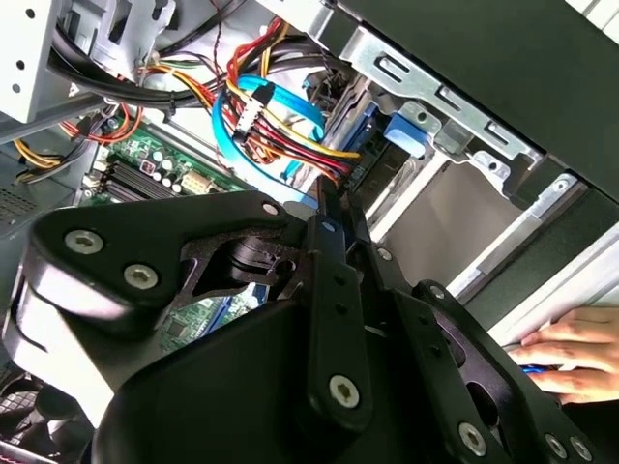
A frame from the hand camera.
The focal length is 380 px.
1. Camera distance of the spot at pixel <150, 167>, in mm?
approx. 316 mm
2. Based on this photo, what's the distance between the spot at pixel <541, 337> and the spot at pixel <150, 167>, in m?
approx. 0.399 m
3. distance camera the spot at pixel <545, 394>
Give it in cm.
approx. 9.2 cm
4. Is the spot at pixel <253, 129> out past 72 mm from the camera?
yep
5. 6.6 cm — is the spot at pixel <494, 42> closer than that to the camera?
nope
